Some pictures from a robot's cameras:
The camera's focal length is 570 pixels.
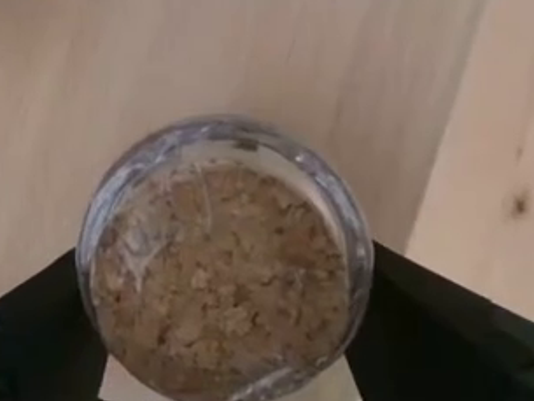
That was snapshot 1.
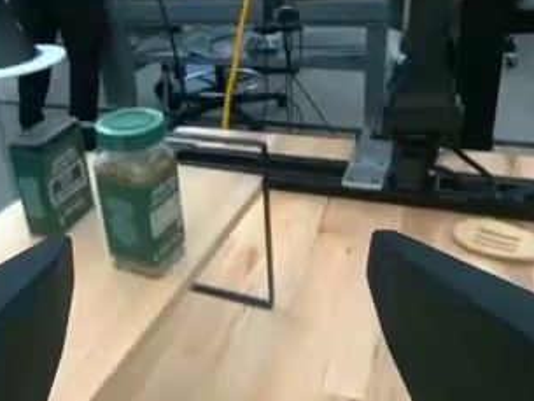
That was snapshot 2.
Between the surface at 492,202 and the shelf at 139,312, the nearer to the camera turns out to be the shelf at 139,312.
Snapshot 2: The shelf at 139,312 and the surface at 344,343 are 245 mm apart.
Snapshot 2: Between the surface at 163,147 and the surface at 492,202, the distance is 480 mm.
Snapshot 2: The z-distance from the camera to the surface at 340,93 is 3060 mm.
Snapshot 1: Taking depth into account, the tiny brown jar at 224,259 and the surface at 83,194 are 62 mm apart.
